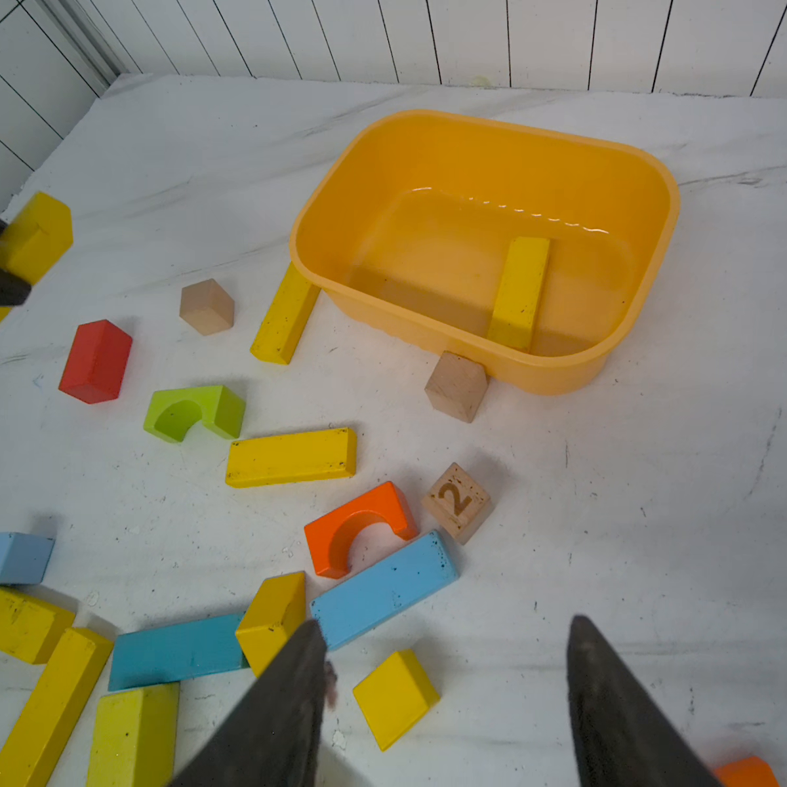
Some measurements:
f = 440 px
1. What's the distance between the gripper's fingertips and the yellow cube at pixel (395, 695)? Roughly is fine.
0.16 m
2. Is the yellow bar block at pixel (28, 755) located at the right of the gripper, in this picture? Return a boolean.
false
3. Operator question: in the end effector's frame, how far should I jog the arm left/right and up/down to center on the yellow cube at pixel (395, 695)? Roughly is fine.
left by 0.02 m, down by 0.14 m
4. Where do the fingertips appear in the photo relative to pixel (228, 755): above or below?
above
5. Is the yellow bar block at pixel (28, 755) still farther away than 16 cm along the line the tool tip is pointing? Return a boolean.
false
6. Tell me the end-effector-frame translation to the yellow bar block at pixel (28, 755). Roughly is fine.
left by 0.24 m, down by 0.21 m, forward by 0.08 m
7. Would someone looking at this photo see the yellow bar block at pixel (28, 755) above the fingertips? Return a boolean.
false
